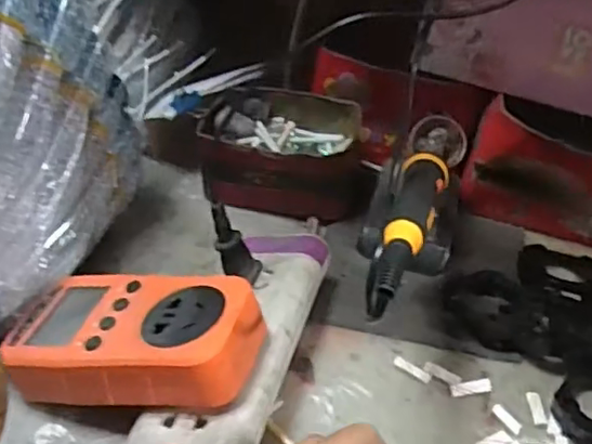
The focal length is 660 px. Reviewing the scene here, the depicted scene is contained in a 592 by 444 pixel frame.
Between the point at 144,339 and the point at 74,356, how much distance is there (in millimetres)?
35

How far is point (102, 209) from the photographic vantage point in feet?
1.382

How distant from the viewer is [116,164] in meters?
0.433

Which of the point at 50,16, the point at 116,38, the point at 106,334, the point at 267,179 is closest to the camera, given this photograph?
the point at 106,334

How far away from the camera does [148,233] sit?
1.518 ft

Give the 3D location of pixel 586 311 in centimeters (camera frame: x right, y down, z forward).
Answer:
(18.2, 5.6, 41.2)

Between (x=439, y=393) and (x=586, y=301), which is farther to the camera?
(x=586, y=301)

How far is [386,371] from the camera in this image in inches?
14.95

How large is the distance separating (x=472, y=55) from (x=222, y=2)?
25.4 cm

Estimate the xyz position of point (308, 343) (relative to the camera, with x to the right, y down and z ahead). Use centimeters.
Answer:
(0.8, 7.3, 39.6)

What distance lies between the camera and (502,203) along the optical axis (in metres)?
0.488

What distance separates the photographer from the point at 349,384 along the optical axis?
1.213ft

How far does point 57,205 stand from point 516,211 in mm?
321

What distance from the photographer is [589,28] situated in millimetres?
423

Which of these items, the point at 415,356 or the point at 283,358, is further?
the point at 415,356

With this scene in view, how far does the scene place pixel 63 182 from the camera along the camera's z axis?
0.371 m

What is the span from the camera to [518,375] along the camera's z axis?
385 millimetres

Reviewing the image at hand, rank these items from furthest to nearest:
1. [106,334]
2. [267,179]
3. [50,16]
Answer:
[267,179]
[50,16]
[106,334]

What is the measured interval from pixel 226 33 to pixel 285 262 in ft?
1.019

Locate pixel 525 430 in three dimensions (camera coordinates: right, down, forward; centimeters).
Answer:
(12.4, 11.3, 35.6)

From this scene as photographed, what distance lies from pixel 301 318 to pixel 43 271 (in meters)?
0.150

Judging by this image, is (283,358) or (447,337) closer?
(283,358)

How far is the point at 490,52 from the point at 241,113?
187 mm
